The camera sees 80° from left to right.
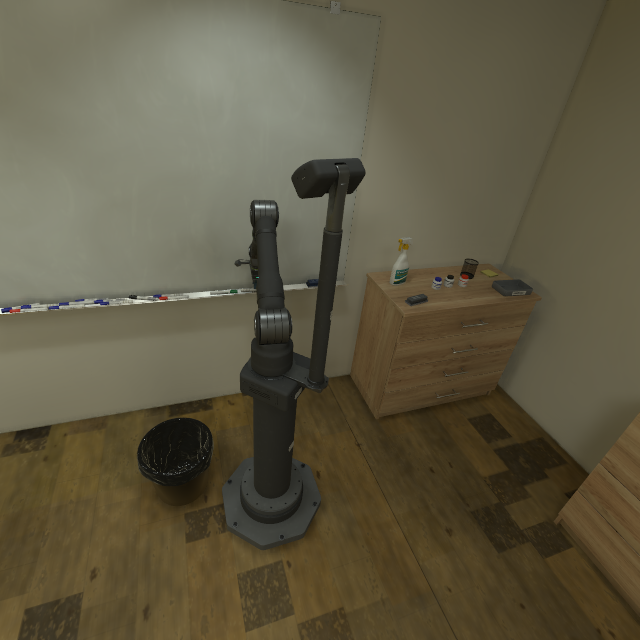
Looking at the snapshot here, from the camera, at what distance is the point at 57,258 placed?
63.94 inches

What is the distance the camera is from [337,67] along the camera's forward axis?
157.3 centimetres

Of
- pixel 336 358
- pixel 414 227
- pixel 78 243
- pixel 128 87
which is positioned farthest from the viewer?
pixel 336 358

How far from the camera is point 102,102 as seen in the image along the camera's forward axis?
1.39 metres

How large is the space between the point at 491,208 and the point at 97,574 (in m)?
2.66

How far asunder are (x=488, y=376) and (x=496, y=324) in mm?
442

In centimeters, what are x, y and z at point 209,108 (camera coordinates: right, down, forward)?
(-44.0, -84.2, 150.5)

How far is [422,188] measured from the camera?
6.662ft

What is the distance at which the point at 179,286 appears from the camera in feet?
6.15

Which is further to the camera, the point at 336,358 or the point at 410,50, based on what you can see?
the point at 336,358

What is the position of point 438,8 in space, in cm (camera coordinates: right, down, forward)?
(49.6, -130.5, 158.3)

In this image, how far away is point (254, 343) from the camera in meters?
1.32

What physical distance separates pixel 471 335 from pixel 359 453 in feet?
3.02

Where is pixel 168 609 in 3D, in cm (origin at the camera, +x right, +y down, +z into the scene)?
(-57.7, 110.3, 143.9)

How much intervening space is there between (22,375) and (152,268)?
862 millimetres

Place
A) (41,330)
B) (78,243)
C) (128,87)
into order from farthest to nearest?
1. (41,330)
2. (78,243)
3. (128,87)

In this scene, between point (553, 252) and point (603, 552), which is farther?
point (553, 252)

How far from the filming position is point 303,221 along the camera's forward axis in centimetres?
190.2

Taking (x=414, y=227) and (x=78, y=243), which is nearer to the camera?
(x=78, y=243)

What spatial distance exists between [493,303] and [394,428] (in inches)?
36.33

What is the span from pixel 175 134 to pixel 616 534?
2.44 m

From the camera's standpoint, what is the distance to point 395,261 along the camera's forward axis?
2.24 m

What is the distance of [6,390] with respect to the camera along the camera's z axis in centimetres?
188.7
